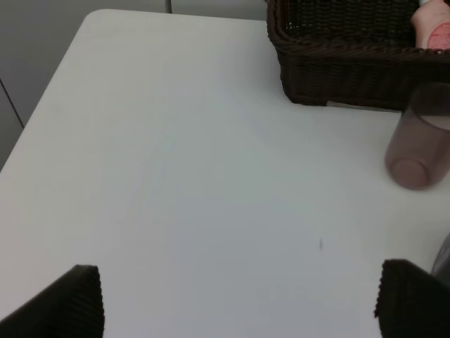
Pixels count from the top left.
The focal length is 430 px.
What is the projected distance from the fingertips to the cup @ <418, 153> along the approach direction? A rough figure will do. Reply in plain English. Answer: Projected onto the approach axis, the distance from the fingertips to the cup @ <418, 153> comes to 11 in.
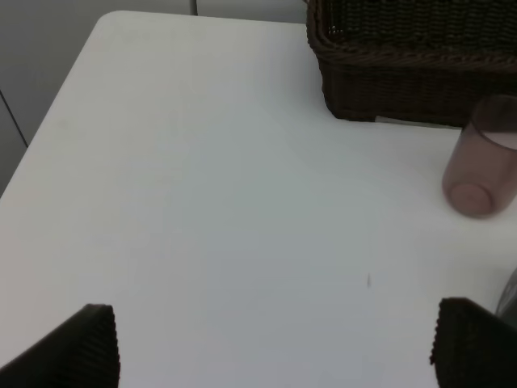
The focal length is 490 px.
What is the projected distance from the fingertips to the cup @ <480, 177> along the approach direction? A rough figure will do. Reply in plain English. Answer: Projected onto the approach axis, the distance from the fingertips to the cup @ <480, 177> comes to 11 in.
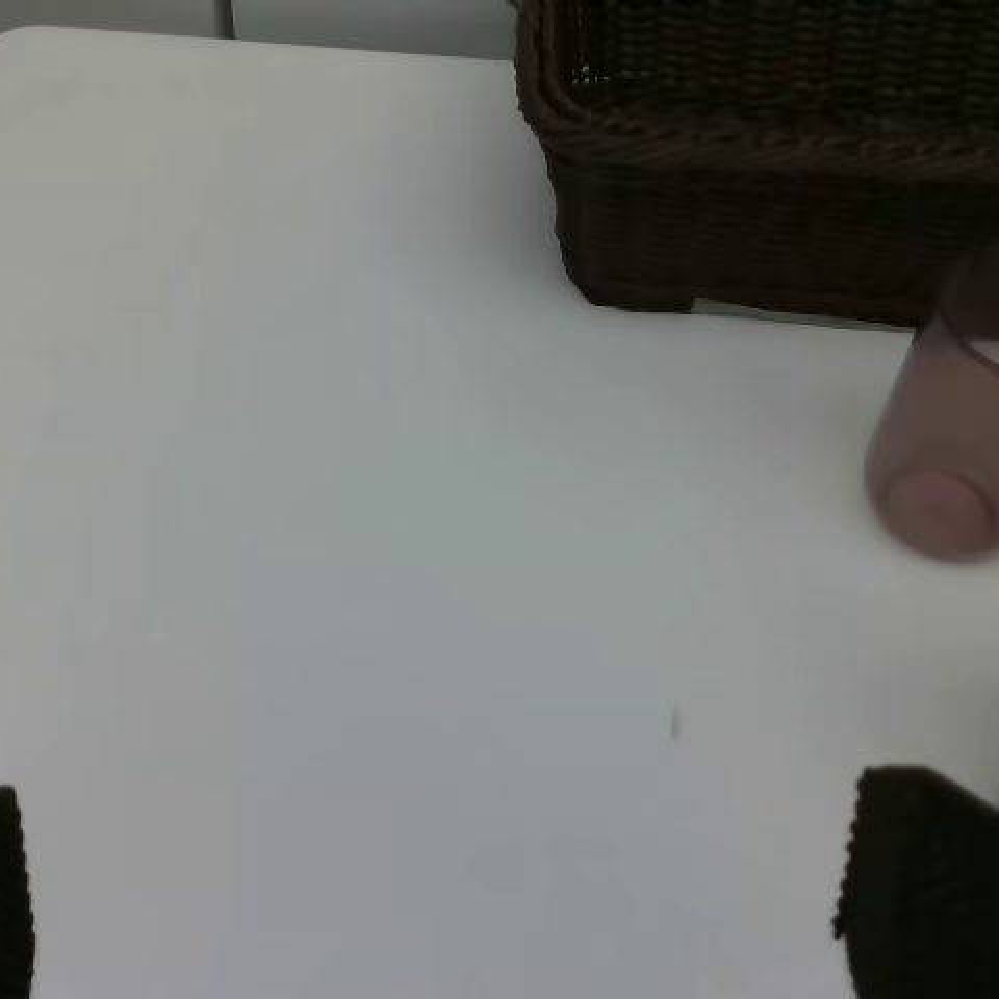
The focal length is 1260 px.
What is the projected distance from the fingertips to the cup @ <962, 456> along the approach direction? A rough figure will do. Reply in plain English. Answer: Projected onto the approach axis, the distance from the fingertips to the cup @ <962, 456> comes to 11 in.
